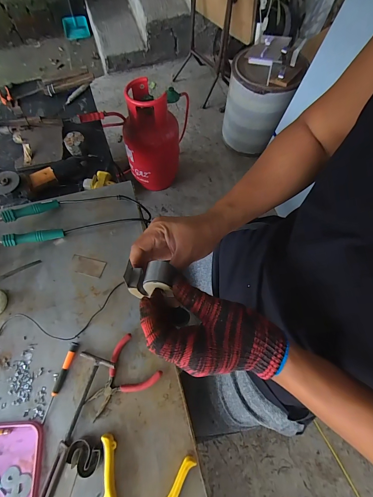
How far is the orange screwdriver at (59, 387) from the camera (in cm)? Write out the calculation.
Opposite edges: (76, 341), (41, 423)
Physical size across the line of sight ≈ 16.8 cm
Apparent size = √((76 - 41)² + (423 - 341)²) = 89 px
Focal length ≈ 260 px
Depth = focal length · physical size / apparent size = 260 · 16.8 / 89 = 49.1 cm
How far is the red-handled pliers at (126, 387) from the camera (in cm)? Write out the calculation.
Opposite edges: (130, 333), (93, 421)
Physical size across the line of sight ≈ 17.9 cm
Apparent size = √((130 - 93)² + (421 - 333)²) = 95 px
Depth = focal length · physical size / apparent size = 260 · 17.9 / 95 = 49.0 cm
